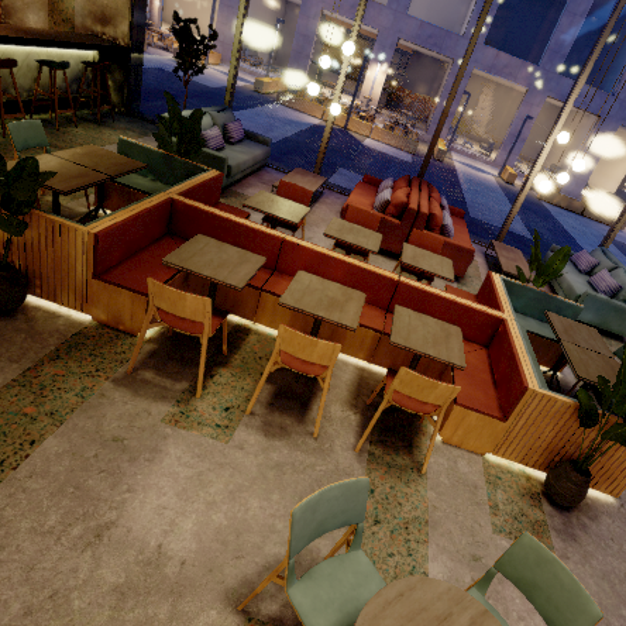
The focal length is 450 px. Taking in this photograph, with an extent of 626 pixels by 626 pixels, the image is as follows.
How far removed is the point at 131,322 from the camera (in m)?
3.93

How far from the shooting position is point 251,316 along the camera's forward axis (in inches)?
177

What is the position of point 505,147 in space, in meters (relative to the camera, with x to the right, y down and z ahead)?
(10.33, -8.81, 23.12)

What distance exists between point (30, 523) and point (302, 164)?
10802 millimetres

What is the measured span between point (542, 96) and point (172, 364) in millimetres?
24685

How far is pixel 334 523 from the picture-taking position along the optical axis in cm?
217

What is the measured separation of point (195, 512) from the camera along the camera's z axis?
109 inches

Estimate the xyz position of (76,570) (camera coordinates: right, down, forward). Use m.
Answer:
(-1.15, 1.28, 2.38)

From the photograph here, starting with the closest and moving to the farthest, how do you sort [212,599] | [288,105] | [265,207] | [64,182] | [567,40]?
1. [212,599]
2. [64,182]
3. [265,207]
4. [288,105]
5. [567,40]

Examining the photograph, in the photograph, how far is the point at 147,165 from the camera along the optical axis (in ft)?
17.2

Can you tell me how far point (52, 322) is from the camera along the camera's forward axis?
3874mm

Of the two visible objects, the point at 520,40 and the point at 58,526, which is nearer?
the point at 58,526

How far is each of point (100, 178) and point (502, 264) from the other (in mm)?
5971

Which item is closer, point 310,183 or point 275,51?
point 310,183

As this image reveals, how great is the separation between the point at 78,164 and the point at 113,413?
9.08 ft

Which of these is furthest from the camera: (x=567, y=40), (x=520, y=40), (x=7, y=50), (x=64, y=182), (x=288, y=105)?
(x=520, y=40)

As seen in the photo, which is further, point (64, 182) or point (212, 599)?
point (64, 182)

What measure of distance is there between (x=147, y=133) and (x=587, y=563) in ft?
30.6

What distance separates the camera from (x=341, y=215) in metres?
7.11

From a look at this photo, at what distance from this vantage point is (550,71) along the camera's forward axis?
21.1 m

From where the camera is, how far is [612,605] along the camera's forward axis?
2836 mm

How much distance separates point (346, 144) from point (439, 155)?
5517 mm

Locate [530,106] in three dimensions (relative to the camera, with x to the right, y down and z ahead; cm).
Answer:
(1117, -1051, 2200)
